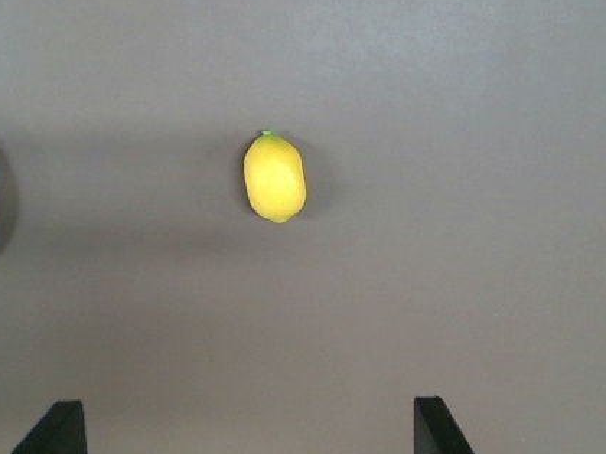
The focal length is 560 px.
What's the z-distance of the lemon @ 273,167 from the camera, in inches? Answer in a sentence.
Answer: Looking through the camera, the lemon @ 273,167 is about 21.4 inches away.
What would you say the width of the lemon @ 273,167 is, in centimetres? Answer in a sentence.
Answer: The span of the lemon @ 273,167 from edge to edge is 5.5 centimetres.
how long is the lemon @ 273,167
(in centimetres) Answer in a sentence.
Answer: Measured end to end, the lemon @ 273,167 is approximately 9.4 centimetres.
